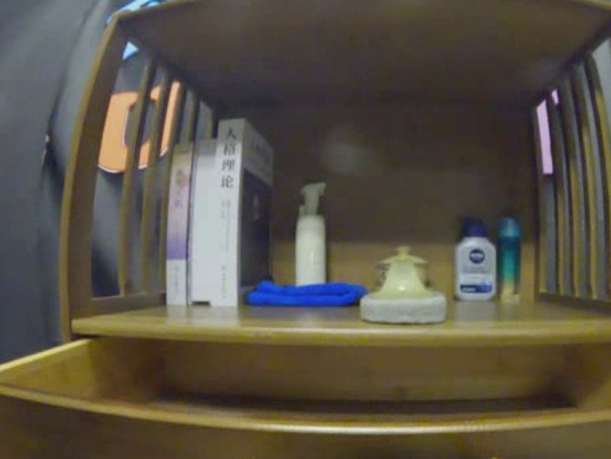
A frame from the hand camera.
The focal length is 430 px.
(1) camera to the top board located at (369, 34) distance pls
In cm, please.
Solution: 48.3cm
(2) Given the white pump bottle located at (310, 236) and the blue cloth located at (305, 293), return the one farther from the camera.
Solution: the white pump bottle
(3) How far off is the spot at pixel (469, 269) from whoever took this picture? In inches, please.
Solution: 23.5in
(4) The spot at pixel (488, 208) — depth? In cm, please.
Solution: 63.9cm
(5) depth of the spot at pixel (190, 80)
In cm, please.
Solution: 61.4cm
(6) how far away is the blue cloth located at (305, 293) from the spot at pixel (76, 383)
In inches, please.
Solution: 11.9in
